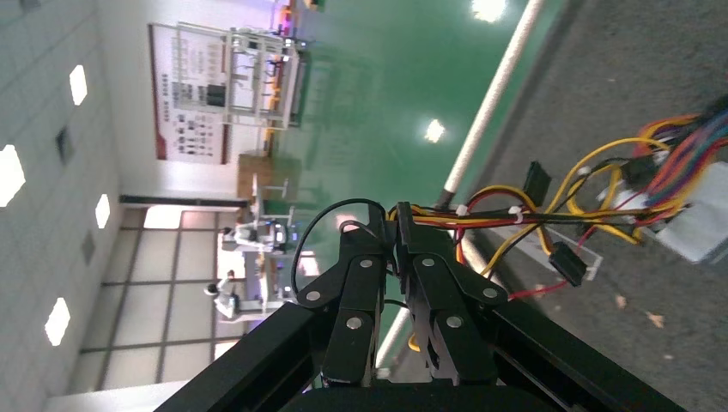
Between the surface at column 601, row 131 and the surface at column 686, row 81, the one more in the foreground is the surface at column 686, row 81.
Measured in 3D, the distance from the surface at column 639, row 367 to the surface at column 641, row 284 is 5.2 inches.
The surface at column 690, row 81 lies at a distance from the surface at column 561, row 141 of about 8.7 inches.
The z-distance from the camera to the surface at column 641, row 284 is 22.5 inches.
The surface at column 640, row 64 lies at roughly 23.1 inches from the camera.
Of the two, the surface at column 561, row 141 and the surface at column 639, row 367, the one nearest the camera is the surface at column 639, row 367.
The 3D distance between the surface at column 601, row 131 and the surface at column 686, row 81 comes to 5.4 inches.
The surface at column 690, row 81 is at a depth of 20.7 inches.
